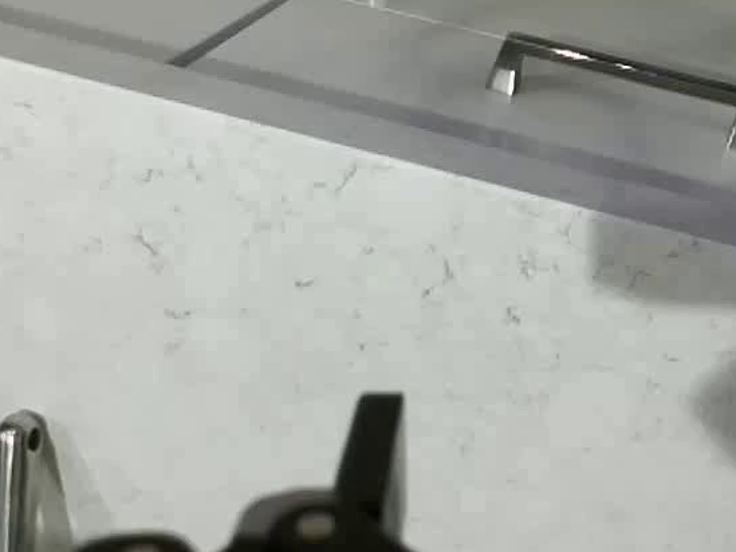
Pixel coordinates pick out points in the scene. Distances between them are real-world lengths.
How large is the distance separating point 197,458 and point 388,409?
395 millimetres

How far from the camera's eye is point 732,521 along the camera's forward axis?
0.431m

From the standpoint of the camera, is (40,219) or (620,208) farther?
(40,219)

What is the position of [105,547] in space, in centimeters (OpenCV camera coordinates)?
(-2.8, 3.0, 11.0)

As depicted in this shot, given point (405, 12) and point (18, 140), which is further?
point (405, 12)

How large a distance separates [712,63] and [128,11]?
358 millimetres

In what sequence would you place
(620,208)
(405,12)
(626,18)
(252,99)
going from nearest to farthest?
(620,208)
(252,99)
(405,12)
(626,18)

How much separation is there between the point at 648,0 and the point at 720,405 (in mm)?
428

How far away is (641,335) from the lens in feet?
1.324

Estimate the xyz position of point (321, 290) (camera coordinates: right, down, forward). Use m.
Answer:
(-0.020, 0.007, 0.449)

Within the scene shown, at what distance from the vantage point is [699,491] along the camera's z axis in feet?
1.408

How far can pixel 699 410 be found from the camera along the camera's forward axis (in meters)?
0.410

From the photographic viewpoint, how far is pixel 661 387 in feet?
1.350

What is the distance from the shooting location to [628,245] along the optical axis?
38.9 cm

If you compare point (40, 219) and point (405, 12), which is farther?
point (405, 12)

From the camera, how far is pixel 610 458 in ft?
1.437

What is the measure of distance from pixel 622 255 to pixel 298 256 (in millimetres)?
144

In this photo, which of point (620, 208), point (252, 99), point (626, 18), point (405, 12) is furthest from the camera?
point (626, 18)

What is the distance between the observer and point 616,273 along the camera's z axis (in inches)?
15.56

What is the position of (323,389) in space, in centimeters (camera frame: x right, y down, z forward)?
(-2.0, 5.5, 47.5)

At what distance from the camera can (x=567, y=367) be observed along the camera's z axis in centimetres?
42.3

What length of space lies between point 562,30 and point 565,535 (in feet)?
1.097
